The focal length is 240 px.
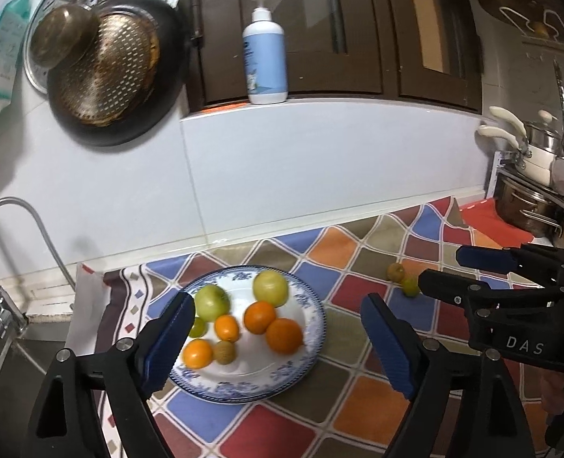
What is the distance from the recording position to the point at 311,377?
0.220m

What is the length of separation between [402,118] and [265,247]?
13.11 inches

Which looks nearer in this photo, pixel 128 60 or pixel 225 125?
pixel 128 60

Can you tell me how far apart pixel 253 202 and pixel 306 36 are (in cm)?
32.3

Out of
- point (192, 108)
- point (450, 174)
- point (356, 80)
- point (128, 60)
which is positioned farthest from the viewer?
point (450, 174)

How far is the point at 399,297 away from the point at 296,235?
0.187 m

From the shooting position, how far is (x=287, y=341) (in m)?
0.235

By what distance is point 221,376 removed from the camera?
0.221 metres

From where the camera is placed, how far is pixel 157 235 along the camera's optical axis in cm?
35.9

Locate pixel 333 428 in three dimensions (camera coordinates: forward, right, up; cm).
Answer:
(16.6, 4.9, -18.6)

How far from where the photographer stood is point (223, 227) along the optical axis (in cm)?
38.4

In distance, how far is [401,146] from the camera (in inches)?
15.36

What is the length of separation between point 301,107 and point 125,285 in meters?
0.404

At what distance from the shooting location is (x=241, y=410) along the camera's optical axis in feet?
0.621

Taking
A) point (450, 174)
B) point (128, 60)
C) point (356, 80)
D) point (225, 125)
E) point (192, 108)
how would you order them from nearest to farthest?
point (128, 60) < point (225, 125) < point (192, 108) < point (356, 80) < point (450, 174)

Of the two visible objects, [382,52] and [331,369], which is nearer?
[331,369]

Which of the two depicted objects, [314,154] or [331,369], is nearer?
[331,369]

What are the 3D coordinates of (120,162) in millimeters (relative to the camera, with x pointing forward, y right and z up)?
(288, -237, 98)

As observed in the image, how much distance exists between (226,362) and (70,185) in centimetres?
35.5

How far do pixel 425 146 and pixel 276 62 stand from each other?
32.4 cm

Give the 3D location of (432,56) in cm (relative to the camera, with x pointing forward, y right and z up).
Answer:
(37.5, 35.3, 40.4)

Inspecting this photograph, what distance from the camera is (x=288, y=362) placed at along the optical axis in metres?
0.231

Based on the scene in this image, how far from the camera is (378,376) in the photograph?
209 mm
